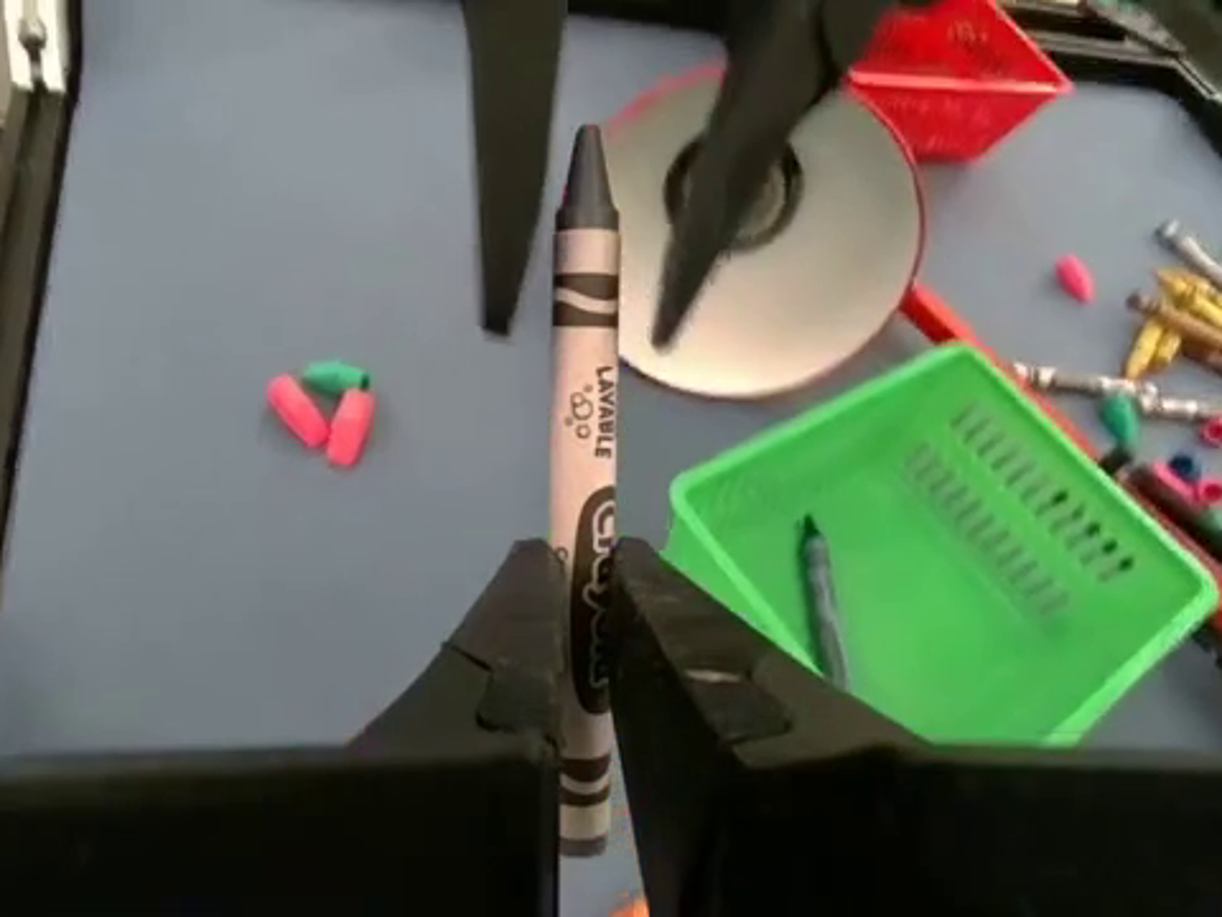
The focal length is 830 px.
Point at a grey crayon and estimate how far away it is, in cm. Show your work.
Position in the image: (581, 383)
Edge pixels: (576, 854), (589, 126)
Span in pixels = √((589 - 576)² + (854 - 126)²) = 728 px
Physical span ≈ 9.2 cm
Distance = focal length × physical span / span in pixels = 830 × 9.2 / 728 = 10.5 cm
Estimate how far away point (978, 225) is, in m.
0.448
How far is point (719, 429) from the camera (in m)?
0.324
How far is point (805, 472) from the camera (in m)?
0.284
